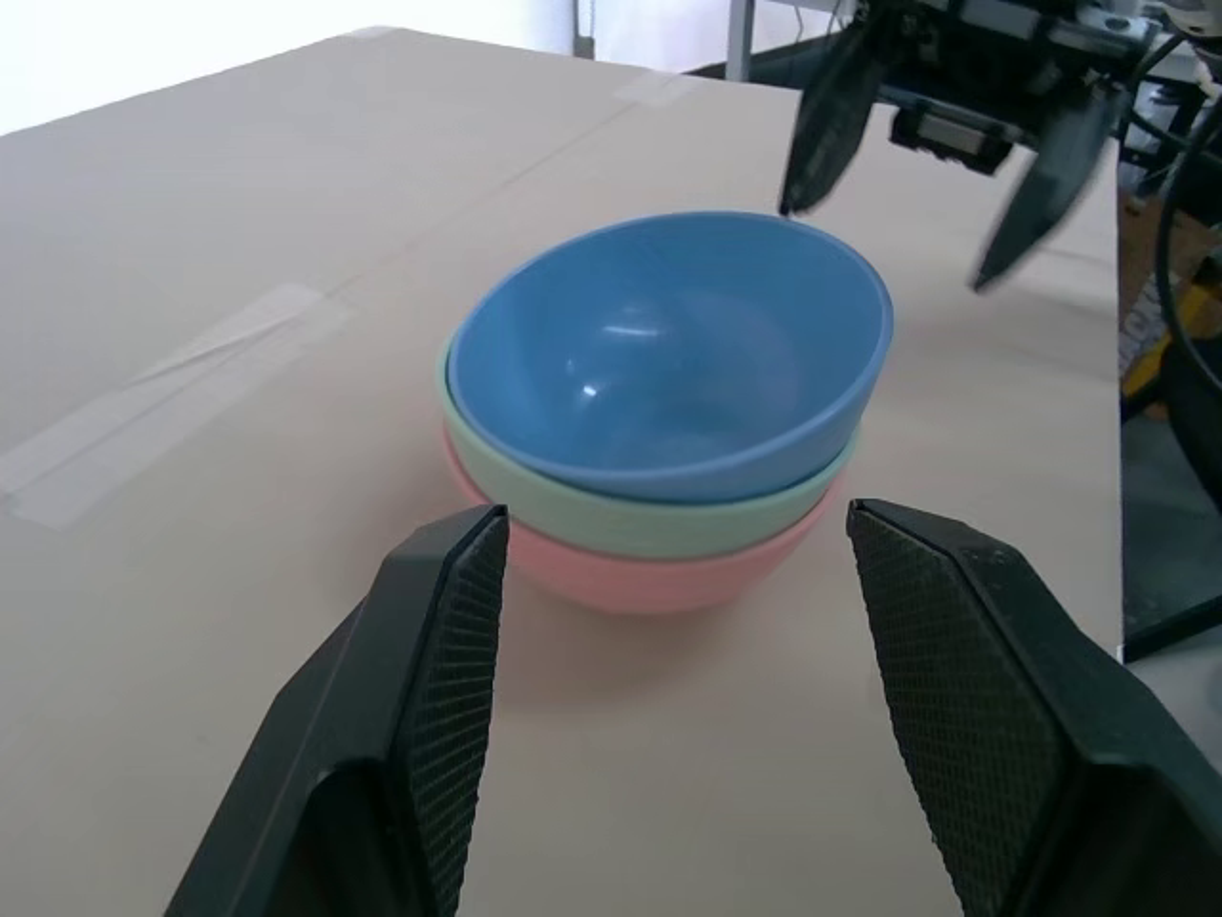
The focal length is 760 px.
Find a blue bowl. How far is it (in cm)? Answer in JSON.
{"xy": [680, 358], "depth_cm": 28.9}
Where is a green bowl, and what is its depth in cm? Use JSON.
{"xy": [587, 520], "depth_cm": 19.7}
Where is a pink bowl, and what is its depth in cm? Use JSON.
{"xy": [600, 581], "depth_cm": 21.2}
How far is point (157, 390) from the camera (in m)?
0.36
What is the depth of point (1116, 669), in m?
0.06
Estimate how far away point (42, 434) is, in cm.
33.4
